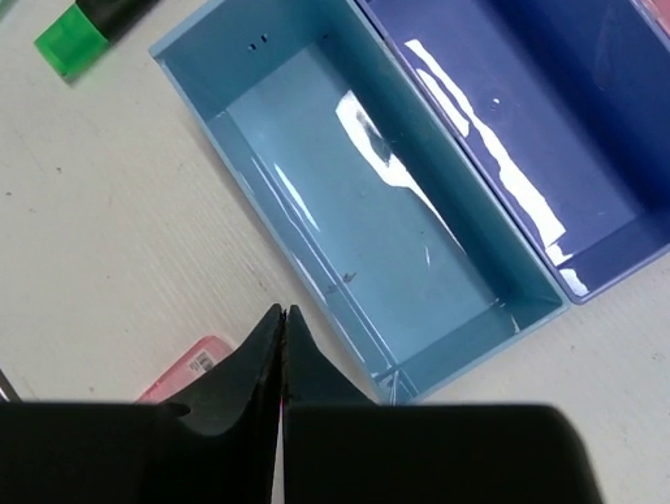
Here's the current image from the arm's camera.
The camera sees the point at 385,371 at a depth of 22.8 centimeters.
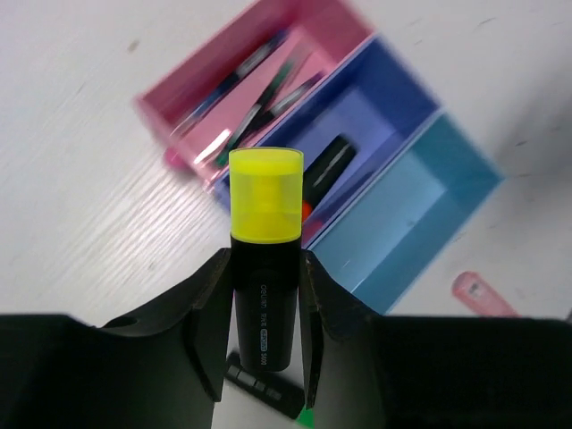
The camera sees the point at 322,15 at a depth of 28.6 centimeters.
